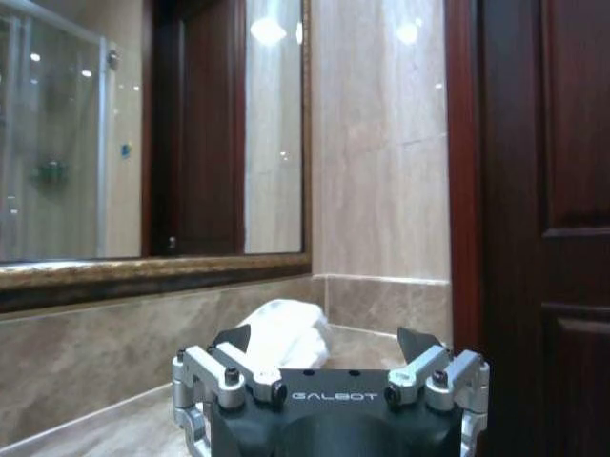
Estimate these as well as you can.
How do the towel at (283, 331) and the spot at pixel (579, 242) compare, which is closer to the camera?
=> The towel at (283, 331)
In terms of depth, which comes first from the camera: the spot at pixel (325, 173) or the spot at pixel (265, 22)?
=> The spot at pixel (325, 173)
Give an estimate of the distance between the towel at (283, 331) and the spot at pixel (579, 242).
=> Around 727 millimetres
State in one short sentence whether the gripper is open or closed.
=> The gripper is open.
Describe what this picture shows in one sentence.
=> A robot gripper labelled GALBOT reaches over a marble bathroom counter toward a crumpled white cloth, with a framed mirror on the left and a dark wooden door on the right.
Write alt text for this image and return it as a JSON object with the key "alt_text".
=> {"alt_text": "Robot gripper above a marble bathroom counter with a crumpled white cloth, beside a large framed mirror and a dark wooden door."}
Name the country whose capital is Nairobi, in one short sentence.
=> Nairobi is the capital of Kenya.
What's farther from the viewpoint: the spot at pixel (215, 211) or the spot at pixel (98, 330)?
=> The spot at pixel (215, 211)
